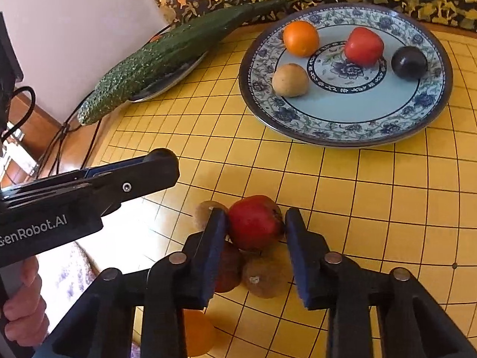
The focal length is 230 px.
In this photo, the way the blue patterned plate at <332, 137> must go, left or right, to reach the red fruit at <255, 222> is left.
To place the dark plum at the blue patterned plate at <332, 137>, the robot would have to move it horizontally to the left in the image.
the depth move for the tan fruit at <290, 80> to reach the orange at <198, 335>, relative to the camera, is closer
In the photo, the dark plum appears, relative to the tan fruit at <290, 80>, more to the right.
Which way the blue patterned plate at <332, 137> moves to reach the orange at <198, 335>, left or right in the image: left.
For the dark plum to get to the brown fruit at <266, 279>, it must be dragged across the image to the left.
